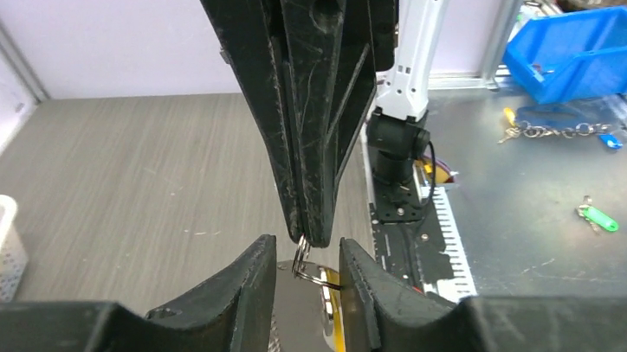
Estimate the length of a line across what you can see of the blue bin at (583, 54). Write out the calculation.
True size ≈ 18.1 cm
Edge pixels: (585, 11), (597, 96)
Size in pixels = √((597 − 585)² + (96 − 11)²) = 86 px
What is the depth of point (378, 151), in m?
0.595
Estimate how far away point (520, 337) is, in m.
0.032
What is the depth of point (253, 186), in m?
0.646
